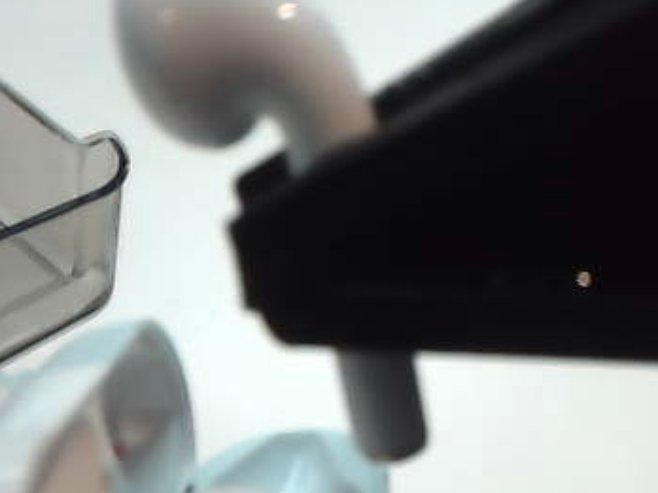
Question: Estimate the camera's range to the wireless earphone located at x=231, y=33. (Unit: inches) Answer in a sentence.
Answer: I'd say 2.4 inches.

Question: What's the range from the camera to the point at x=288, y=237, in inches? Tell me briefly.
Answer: Depth: 2.4 inches.

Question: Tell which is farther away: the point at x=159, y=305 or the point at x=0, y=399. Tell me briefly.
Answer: The point at x=159, y=305, by depth.

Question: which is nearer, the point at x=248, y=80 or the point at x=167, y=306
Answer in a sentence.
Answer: That would be the point at x=248, y=80.

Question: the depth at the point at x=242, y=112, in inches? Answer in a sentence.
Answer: It's roughly 2.6 inches from the lens.

